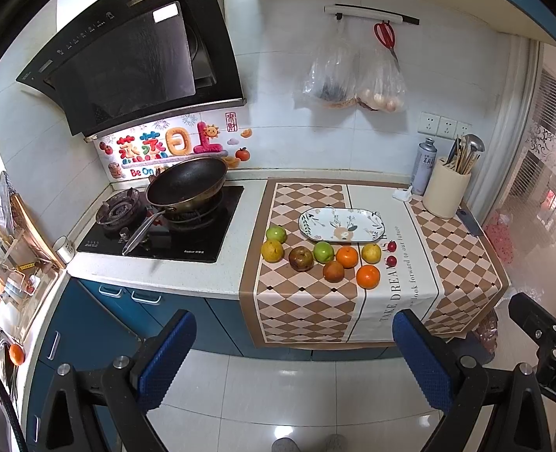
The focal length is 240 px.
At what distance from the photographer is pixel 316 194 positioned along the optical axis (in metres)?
0.912

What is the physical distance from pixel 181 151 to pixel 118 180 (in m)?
0.471

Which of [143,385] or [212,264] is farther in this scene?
[212,264]

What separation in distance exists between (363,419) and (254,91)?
1550mm

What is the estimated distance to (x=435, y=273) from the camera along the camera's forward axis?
0.594 meters

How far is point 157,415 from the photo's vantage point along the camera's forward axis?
893 millimetres

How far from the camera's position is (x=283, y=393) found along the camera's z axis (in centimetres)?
100.9

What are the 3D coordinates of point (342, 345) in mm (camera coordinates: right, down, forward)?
(228, 428, 761)

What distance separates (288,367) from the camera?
3.641ft

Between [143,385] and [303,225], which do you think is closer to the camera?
[143,385]

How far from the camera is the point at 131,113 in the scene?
2.412ft

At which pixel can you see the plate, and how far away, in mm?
[341, 224], 769 mm

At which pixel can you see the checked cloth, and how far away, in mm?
[303,307], 611 mm

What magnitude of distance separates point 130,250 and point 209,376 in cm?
94.3

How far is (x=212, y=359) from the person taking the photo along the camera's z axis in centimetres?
116.2

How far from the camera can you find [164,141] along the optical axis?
93.7 centimetres

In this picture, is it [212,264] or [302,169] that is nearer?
[212,264]

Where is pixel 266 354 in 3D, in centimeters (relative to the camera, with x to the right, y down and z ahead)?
(-6.4, 61.5, 103.1)

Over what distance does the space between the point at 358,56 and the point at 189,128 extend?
704 mm

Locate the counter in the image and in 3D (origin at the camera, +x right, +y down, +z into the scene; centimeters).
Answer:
[228, 266], at (-14.5, 11.7, 67.7)
